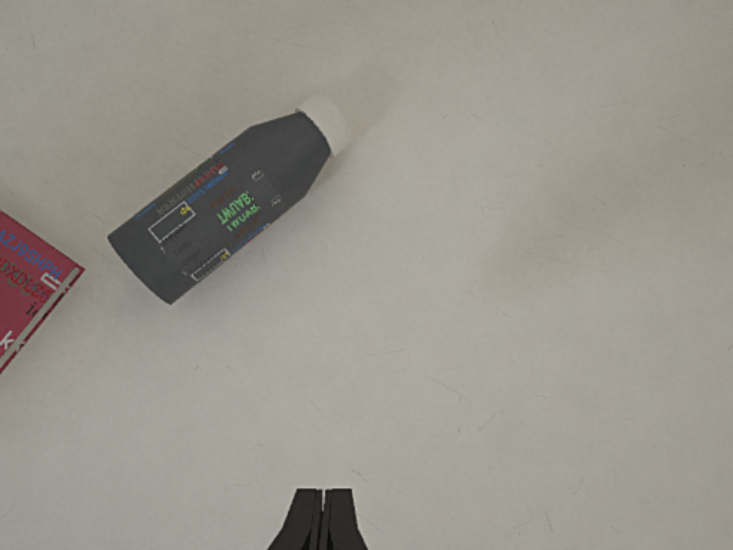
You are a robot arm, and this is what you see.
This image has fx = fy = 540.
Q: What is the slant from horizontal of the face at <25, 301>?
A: 0 degrees
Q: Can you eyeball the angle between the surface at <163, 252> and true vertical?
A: 64 degrees
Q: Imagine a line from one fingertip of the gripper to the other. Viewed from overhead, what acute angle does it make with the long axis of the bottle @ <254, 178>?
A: 42 degrees
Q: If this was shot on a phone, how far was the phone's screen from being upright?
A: 76 degrees
